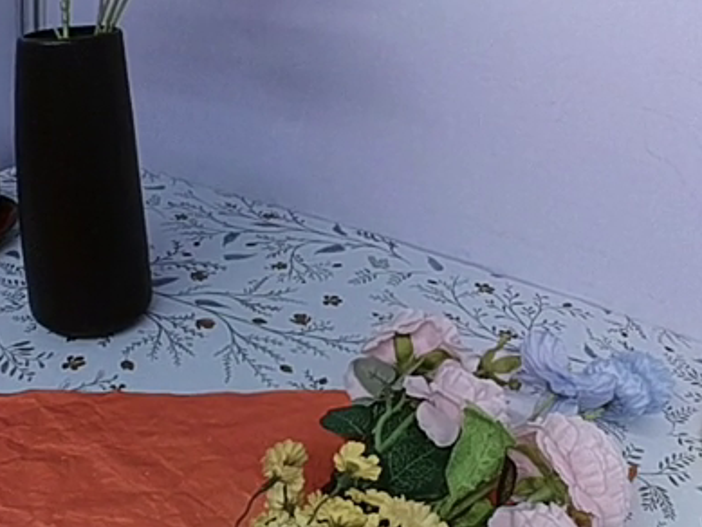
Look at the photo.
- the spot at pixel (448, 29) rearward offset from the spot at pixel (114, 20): 151 mm
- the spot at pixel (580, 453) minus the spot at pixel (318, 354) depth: -175 mm
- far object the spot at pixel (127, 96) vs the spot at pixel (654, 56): the spot at pixel (654, 56)
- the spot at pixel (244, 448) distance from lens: 344 mm
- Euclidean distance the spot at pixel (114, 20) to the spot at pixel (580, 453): 380 mm
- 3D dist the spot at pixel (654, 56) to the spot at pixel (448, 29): 182 mm
